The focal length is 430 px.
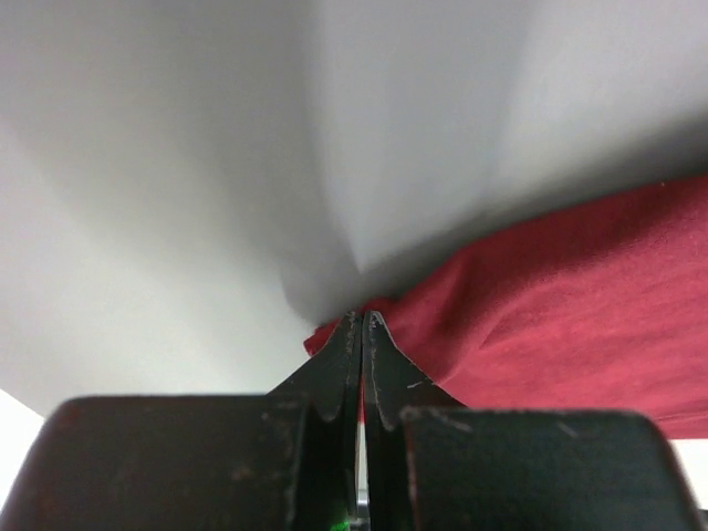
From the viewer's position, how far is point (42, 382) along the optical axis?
247mm

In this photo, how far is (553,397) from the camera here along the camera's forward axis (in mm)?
194

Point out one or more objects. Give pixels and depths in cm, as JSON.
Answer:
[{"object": "maroon cloth", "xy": [553, 299], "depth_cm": 13.2}]

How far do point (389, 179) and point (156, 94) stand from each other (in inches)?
2.52

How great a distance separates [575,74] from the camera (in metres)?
0.096

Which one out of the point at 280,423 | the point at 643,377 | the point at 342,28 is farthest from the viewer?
the point at 643,377

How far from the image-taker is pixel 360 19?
0.091m

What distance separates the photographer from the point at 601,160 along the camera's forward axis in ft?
0.367

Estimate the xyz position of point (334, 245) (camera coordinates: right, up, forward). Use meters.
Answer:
(-0.008, 0.007, 0.143)

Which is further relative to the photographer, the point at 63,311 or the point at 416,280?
the point at 63,311

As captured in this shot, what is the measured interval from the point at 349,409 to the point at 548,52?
3.35 inches

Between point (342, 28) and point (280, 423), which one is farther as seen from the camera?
point (342, 28)

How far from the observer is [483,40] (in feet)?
0.303

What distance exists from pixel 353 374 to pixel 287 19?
77mm

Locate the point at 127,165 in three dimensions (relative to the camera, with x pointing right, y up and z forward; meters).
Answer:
(-0.067, 0.029, 0.125)

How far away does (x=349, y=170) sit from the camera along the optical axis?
0.120 metres

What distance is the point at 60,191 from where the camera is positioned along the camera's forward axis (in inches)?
5.29

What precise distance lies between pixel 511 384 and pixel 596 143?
0.115 meters
